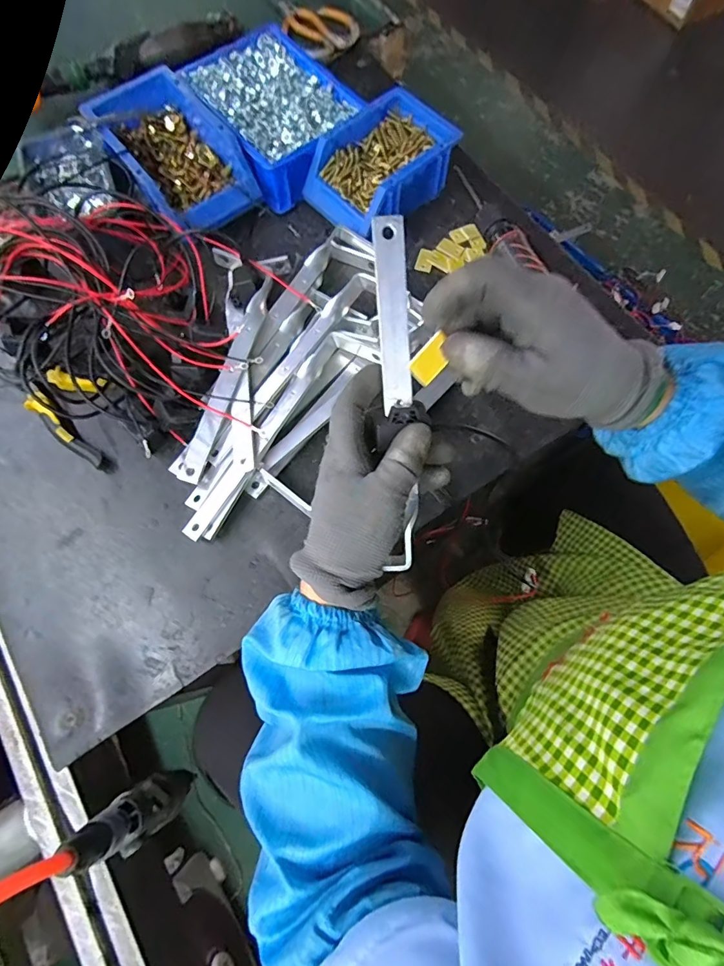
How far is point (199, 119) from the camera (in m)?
0.489
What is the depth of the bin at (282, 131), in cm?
55.5
